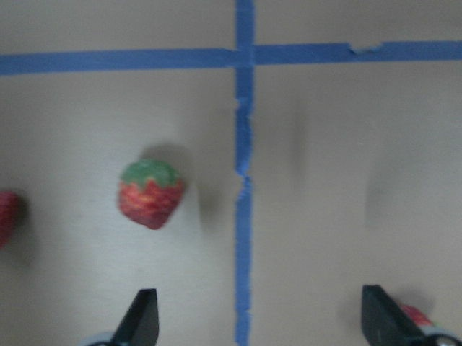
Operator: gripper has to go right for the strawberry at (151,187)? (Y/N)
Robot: N
